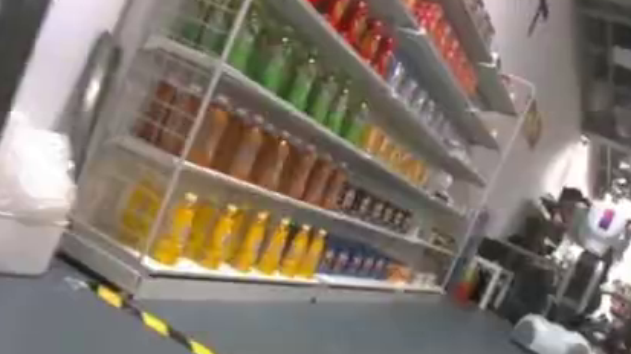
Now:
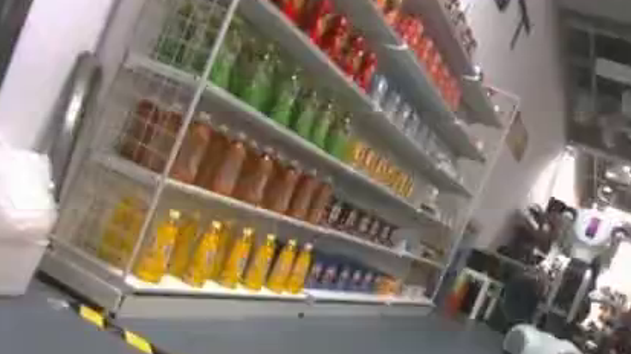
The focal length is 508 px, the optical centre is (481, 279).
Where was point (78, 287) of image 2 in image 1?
[97, 268]
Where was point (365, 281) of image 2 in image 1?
[377, 268]
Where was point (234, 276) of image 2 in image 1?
[248, 260]
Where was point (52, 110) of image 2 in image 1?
[72, 91]
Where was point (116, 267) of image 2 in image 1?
[134, 249]
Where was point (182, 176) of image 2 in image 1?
[199, 159]
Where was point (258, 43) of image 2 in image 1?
[277, 26]
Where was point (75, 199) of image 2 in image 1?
[94, 180]
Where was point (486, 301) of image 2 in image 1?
[496, 290]
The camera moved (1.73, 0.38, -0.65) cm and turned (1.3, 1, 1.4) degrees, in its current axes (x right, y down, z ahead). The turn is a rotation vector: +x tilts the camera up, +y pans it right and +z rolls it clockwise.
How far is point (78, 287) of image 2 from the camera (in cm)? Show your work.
In image 1: (97, 268)
Lens distortion: small
Corrected for the turn = (97, 268) rotated by (-1.3, -1, -1.4) degrees = (83, 289)
Shift in x = 83 - 78 = 5 px, too small to triangulate
Depth by eye ≈ 141.2 cm
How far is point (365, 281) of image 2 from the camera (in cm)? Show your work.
In image 1: (377, 268)
Lens distortion: small
Corrected for the turn = (377, 268) rotated by (-1.3, -1, -1.4) degrees = (368, 282)
Shift in x = 368 - 365 = 3 px, too small to triangulate
Depth by eye ≈ 311.8 cm
